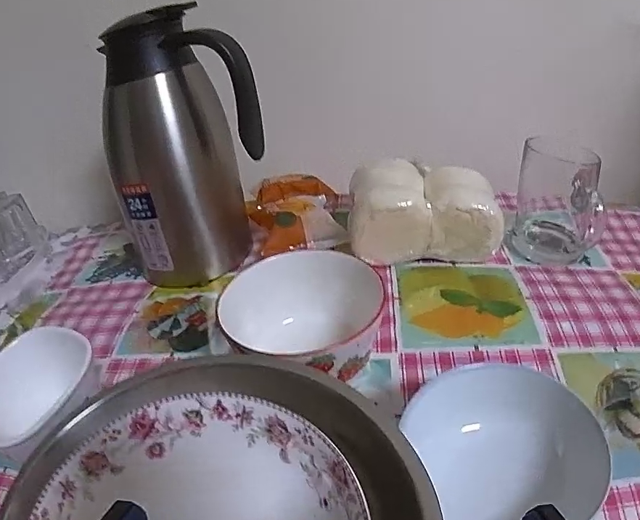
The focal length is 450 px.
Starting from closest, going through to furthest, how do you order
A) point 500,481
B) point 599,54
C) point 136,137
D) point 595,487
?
1. point 595,487
2. point 500,481
3. point 136,137
4. point 599,54

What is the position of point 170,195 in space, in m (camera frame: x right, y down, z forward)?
(-0.133, -0.063, 0.388)

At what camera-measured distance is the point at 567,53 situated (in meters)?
0.476

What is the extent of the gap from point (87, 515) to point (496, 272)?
1.269ft

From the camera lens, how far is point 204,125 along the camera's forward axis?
0.389 meters

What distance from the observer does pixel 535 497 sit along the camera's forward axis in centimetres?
19.8

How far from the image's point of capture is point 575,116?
514 mm

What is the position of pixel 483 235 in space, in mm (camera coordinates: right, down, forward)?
(149, -28, 395)

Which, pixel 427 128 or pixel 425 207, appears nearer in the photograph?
pixel 425 207

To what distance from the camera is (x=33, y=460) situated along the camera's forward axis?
0.199 m

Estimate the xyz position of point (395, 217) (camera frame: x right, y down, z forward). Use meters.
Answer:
(0.066, -0.039, 0.392)

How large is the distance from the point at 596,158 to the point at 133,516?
1.501 feet

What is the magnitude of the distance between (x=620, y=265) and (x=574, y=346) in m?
0.172

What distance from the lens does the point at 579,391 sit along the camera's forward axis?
272 mm

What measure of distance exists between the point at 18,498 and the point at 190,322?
0.219 meters

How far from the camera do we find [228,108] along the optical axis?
54.9 centimetres

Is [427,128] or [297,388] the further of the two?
[427,128]

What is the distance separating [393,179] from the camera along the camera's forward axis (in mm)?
424

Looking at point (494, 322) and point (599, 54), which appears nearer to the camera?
point (494, 322)

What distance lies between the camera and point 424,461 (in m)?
0.211

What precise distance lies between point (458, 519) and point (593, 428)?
0.089 m

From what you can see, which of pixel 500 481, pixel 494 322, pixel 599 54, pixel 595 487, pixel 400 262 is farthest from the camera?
pixel 599 54

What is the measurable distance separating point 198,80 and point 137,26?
79 mm
